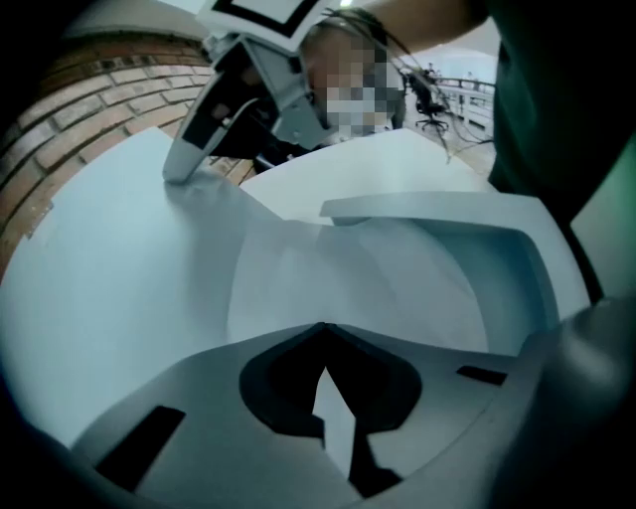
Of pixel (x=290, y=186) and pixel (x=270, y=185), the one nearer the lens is pixel (x=290, y=186).
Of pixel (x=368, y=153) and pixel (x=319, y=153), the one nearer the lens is pixel (x=368, y=153).
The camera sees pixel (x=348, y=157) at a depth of 12.5 in.
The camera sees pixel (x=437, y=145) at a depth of 9.6 in.
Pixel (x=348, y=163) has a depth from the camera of 11.8 in.
